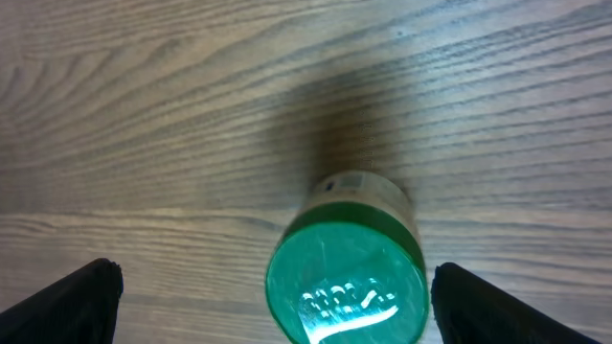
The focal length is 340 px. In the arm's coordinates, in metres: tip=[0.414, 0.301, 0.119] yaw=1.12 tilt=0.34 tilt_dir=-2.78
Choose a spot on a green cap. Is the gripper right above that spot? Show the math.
Green cap: pixel (347, 291)
Where the gripper would land: (309, 224)
Error right in the image ≈ 0.016 m
Error up in the image ≈ -0.022 m
Image right, in the arm's axes = (cos(yaw), sin(yaw)) = (cos(1.12), sin(1.12)) = (0.436, 0.900)
Image up, in the arm's axes = (-sin(yaw), cos(yaw)) = (-0.900, 0.436)
Move = error right × image right + error up × image up = 0.016 × (0.436, 0.900) + (-0.022) × (-0.900, 0.436) = (0.027, 0.005) m
Goal = tip + move = (0.414, 0.301) + (0.027, 0.005) = (0.441, 0.306) m
Length of the move = √(0.027² + 0.005²) = 0.027 m
Lined up (within 0.02 m)? 0.027 ≥ 0.02, so no
